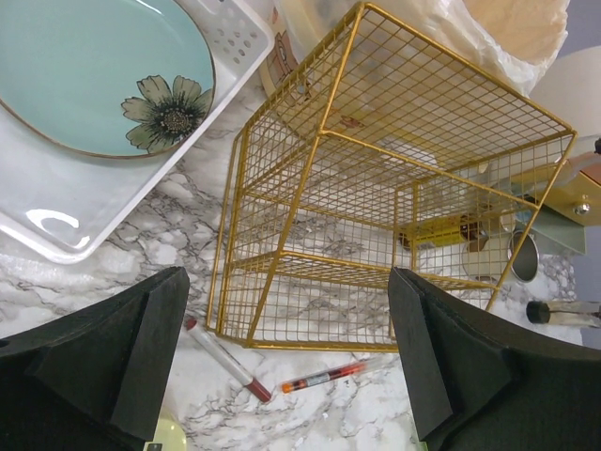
**How far does the white slotted tray at pixel column 66, row 199 sit from the gripper fingertips? Tell me briefly.**
Close to 0.283 m.

**Estimate the distance from the camera to the pale blue-green plate at pixel column 109, row 77. Answer in a sentence.**
The camera is 0.357 m from the pale blue-green plate at pixel column 109, row 77.

**To get my fingers lined up with the pale blue-green plate at pixel column 109, row 77, which way and how far do I move sideways? Tell me briefly.**
Close to 0.183 m left.

